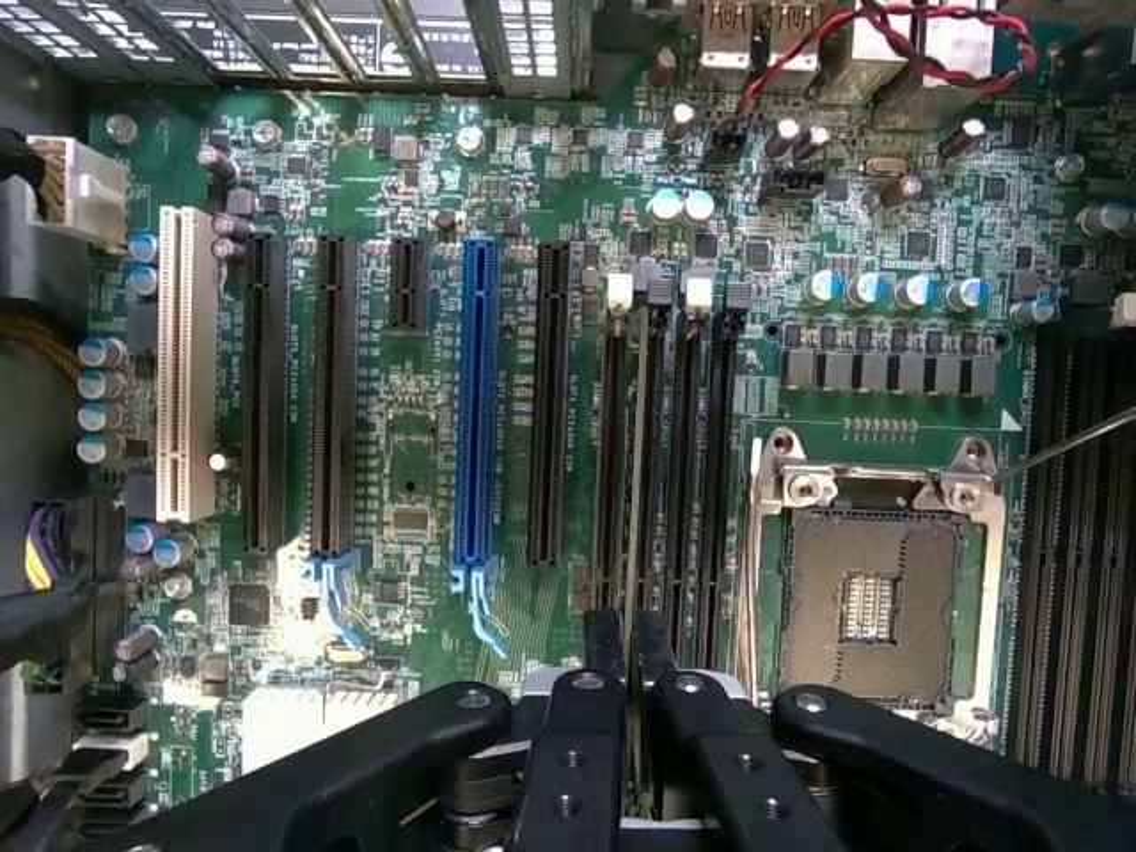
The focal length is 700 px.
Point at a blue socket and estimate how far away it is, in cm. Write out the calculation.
Location: (474, 410)
Edge pixels: (472, 569), (481, 239)
Apparent size = √((481 - 472)² + (569 - 239)²) = 330 px
True size ≈ 9.0 cm
Distance = focal length × true size / apparent size = 700 × 9.0 / 330 = 19.1 cm
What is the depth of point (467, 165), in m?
0.197
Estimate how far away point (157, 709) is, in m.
0.205
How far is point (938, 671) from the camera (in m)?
0.203
